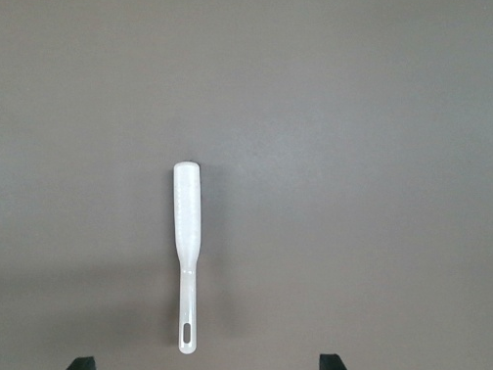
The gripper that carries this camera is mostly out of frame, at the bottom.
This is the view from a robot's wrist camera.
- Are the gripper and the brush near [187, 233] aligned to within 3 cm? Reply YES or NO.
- NO.
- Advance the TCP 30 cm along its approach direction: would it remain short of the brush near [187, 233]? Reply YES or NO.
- YES.
